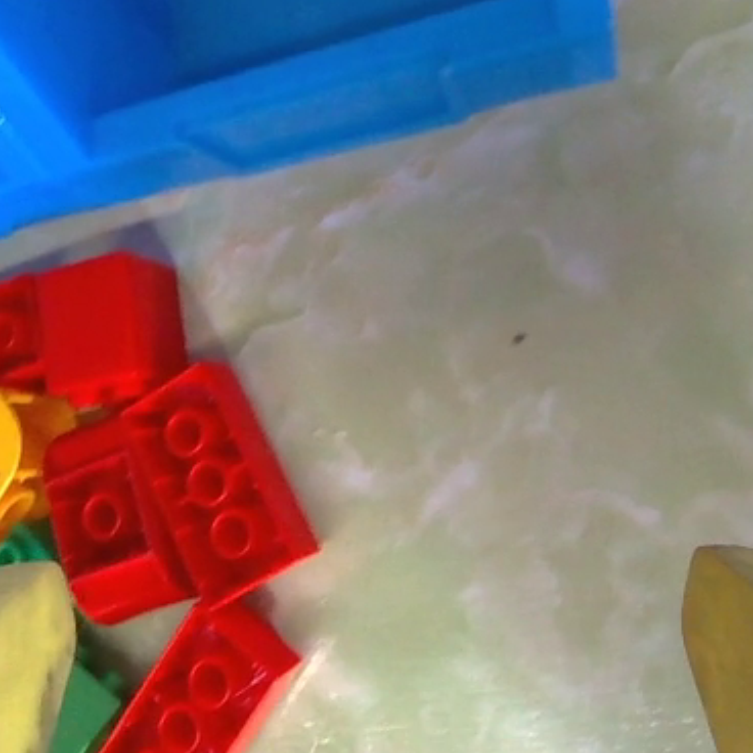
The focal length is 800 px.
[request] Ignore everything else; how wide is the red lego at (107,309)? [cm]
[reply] Something like 4.1 cm.
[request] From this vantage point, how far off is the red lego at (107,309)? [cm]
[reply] Approximately 23.7 cm.
